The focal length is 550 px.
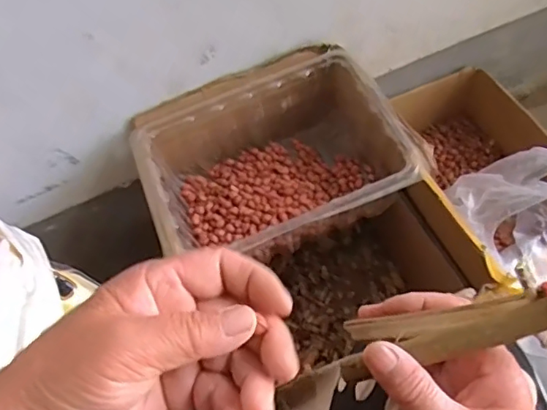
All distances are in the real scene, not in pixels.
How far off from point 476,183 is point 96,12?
48.1 cm

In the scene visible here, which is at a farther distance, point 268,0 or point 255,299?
point 268,0

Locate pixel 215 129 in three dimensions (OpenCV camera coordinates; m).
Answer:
(-0.080, -0.104, 0.762)

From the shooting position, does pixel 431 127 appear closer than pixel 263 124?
No

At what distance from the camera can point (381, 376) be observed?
278mm

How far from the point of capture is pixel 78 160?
2.467 feet

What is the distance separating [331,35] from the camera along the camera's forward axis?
79.3cm

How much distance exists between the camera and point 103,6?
2.038ft

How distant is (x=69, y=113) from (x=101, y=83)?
0.186 ft

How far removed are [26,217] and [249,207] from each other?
32.4 cm

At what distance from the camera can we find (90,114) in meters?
0.700

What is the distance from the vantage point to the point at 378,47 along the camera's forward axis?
848 millimetres

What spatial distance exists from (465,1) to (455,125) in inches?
9.87

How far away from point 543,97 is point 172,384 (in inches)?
42.91

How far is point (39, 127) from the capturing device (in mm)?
701

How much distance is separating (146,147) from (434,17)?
478 mm

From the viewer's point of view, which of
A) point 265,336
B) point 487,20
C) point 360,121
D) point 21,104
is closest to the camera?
point 265,336

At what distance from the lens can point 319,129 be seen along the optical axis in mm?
826

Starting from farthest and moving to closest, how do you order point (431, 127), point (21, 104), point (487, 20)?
point (431, 127), point (487, 20), point (21, 104)

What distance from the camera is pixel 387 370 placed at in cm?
27.7

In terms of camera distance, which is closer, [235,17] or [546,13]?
[235,17]

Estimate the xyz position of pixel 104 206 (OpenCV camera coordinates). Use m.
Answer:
(-0.254, 0.002, 0.829)

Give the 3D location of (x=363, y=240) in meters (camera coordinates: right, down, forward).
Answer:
(0.153, 0.061, 0.943)
